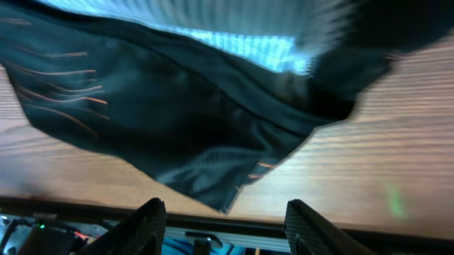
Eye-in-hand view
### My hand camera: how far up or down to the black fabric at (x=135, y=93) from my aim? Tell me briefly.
Roughly 3.0 cm up.

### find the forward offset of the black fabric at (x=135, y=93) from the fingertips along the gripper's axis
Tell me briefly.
6.9 cm more.

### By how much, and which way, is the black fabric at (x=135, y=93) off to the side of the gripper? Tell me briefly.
Best guess: 5.7 cm to the left.

